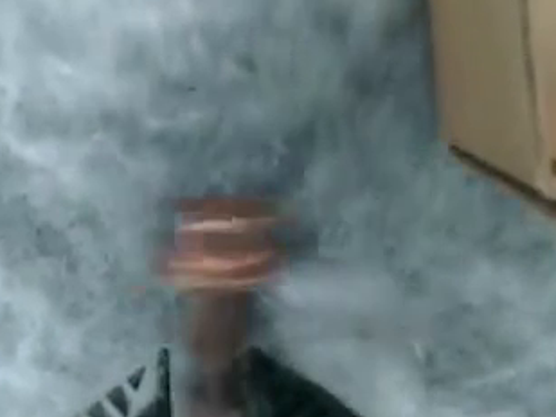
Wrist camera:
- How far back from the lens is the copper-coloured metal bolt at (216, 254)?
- about 11.7 centimeters
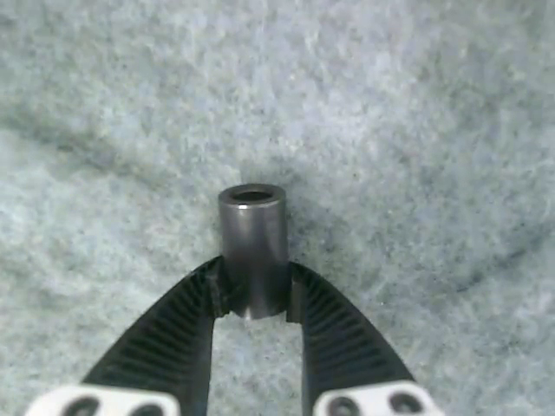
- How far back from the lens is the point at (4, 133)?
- about 10.6 centimeters
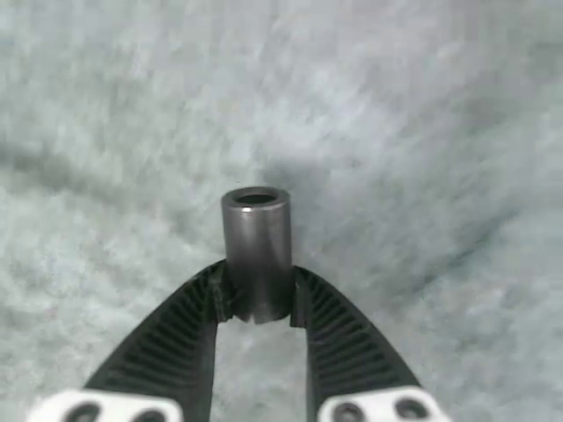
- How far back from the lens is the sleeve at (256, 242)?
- about 10.3 centimeters
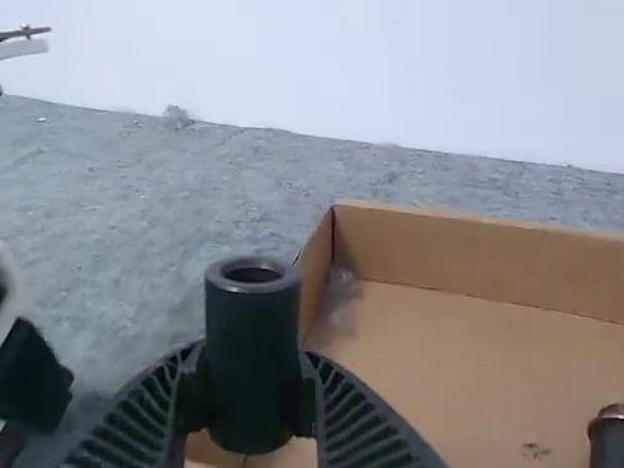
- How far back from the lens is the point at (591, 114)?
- about 37.0 centimeters
